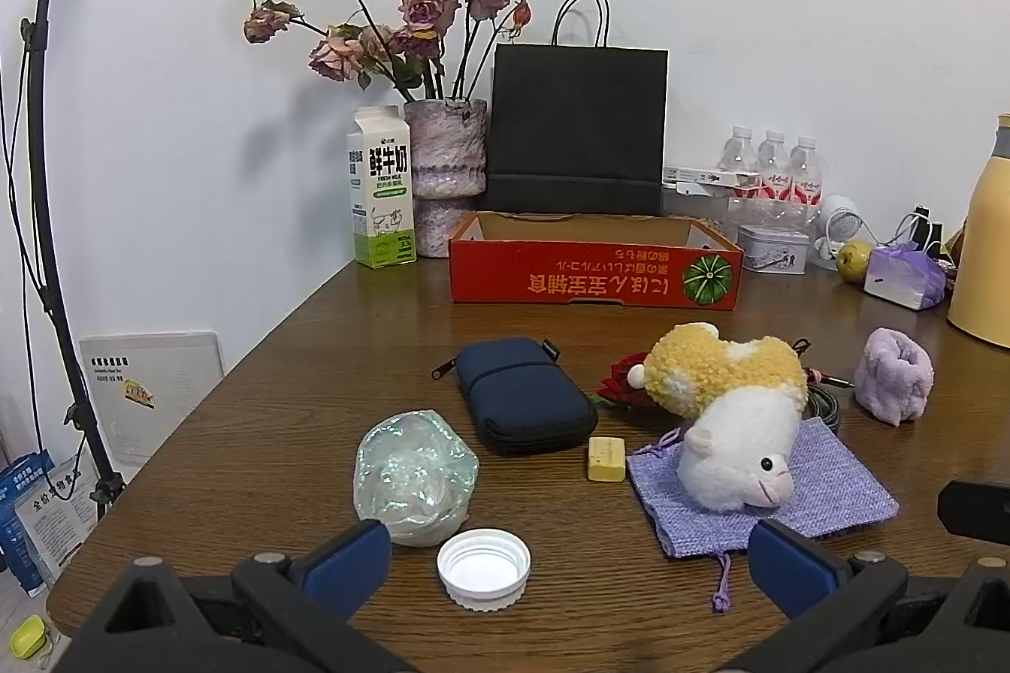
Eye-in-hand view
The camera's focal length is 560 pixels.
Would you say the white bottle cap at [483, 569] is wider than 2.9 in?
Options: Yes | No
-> No
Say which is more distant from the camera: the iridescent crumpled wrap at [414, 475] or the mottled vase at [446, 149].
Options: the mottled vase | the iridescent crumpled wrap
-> the mottled vase
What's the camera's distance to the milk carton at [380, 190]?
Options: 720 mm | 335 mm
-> 720 mm
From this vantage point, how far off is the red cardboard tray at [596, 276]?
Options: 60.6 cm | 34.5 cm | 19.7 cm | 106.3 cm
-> 60.6 cm
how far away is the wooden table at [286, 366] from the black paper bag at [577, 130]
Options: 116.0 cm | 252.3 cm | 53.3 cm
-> 53.3 cm
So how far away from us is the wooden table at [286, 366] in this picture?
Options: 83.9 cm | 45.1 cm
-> 45.1 cm
